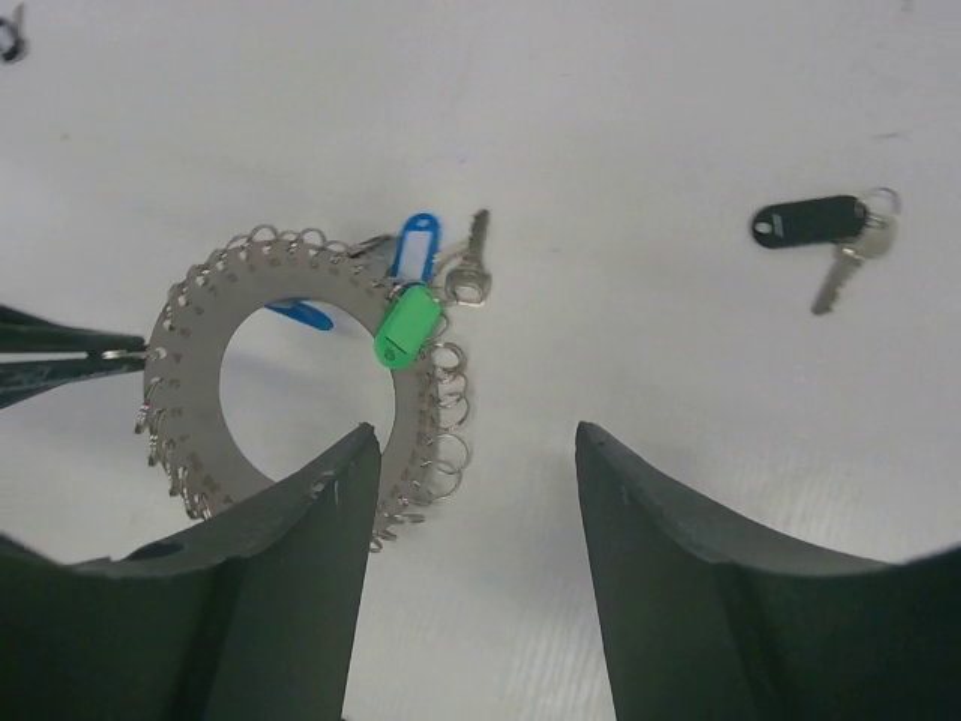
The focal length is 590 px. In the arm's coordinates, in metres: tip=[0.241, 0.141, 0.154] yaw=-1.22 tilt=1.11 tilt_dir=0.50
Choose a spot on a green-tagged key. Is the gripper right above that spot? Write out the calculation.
Green-tagged key: at (409, 323)
Going straight down, the gripper lands at: (566, 463)
Gap right in the picture ≈ -0.065 m
Gap up in the picture ≈ 0.063 m
Picture right, in the arm's axes = (cos(yaw), sin(yaw)) = (cos(-1.22), sin(-1.22)) = (0.344, -0.939)
Picture up, in the arm's axes = (-sin(yaw), cos(yaw)) = (0.939, 0.344)
Move = gap right × picture right + gap up × picture up = -0.065 × (0.344, -0.939) + 0.063 × (0.939, 0.344) = (0.037, 0.083) m
Target = tip + move = (0.241, 0.141) + (0.037, 0.083) = (0.278, 0.224) m
Distance to move = √(0.037² + 0.083²) = 0.091 m
Lined up (within 0.02 m)? 0.091 ≥ 0.02, so no
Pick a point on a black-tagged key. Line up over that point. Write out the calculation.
Black-tagged key: at (832, 218)
Going straight down, the gripper lands at: (566, 463)
Gap right in the picture ≈ 0.125 m
Gap up in the picture ≈ 0.106 m
Picture right, in the arm's axes = (cos(yaw), sin(yaw)) = (cos(-1.22), sin(-1.22)) = (0.344, -0.939)
Picture up, in the arm's axes = (-sin(yaw), cos(yaw)) = (0.939, 0.344)
Move = gap right × picture right + gap up × picture up = 0.125 × (0.344, -0.939) + 0.106 × (0.939, 0.344) = (0.143, -0.081) m
Target = tip + move = (0.241, 0.141) + (0.143, -0.081) = (0.384, 0.060) m
Distance to move = √(0.143² + (-0.081)²) = 0.164 m
Lined up already (within 0.02 m)? 0.164 ≥ 0.02, so no
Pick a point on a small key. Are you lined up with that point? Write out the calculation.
Small key: at (469, 281)
Going straight down, the gripper lands at: (566, 463)
Gap right in the picture ≈ -0.049 m
Gap up in the picture ≈ 0.097 m
Picture right, in the arm's axes = (cos(yaw), sin(yaw)) = (cos(-1.22), sin(-1.22)) = (0.344, -0.939)
Picture up, in the arm's axes = (-sin(yaw), cos(yaw)) = (0.939, 0.344)
Move = gap right × picture right + gap up × picture up = -0.049 × (0.344, -0.939) + 0.097 × (0.939, 0.344) = (0.074, 0.079) m
Target = tip + move = (0.241, 0.141) + (0.074, 0.079) = (0.315, 0.220) m
Distance to move = √(0.074² + 0.079²) = 0.108 m
Lined up (within 0.02 m)? 0.108 ≥ 0.02, so no
